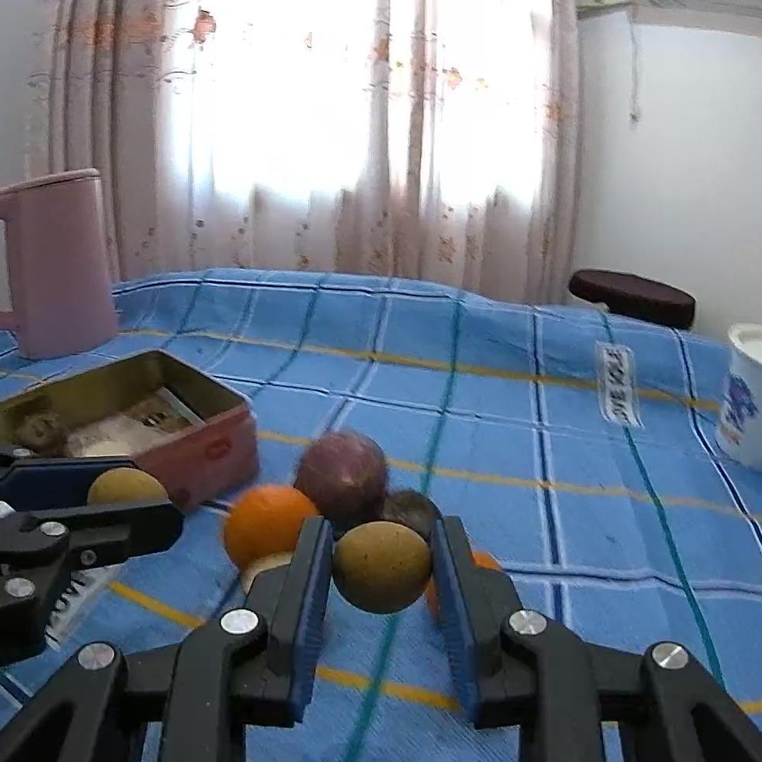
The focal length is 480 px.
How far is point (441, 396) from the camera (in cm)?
39.3
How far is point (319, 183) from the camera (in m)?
1.318
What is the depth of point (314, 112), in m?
1.206
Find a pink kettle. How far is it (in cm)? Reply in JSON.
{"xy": [62, 311], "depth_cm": 45.4}
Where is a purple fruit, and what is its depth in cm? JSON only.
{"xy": [343, 473], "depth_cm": 23.2}
